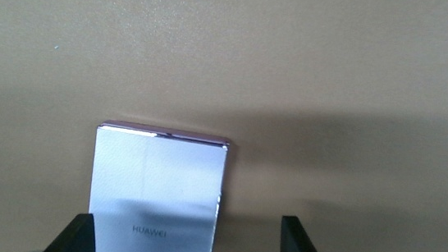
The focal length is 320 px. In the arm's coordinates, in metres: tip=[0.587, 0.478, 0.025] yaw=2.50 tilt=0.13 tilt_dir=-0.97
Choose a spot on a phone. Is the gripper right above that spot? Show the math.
Phone: at (157, 176)
Spot straight below the gripper: (195, 212)
Offset right in the image ≈ -0.021 m
Offset up in the image ≈ 0.021 m
Image right, in the arm's axes = (cos(yaw), sin(yaw)) = (cos(2.50), sin(2.50)) = (-0.801, 0.598)
Image up, in the arm's axes = (-sin(yaw), cos(yaw)) = (-0.598, -0.801)
Move = offset right × image right + offset up × image up = -0.021 × (-0.801, 0.598) + 0.021 × (-0.598, -0.801) = (0.004, -0.029) m
New position = tip + move = (0.587, 0.478) + (0.004, -0.029) = (0.591, 0.449) m
Length of the move = √(0.004² + (-0.029)²) = 0.029 m
Lined up (within 0.02 m)? 0.029 ≥ 0.02, so no
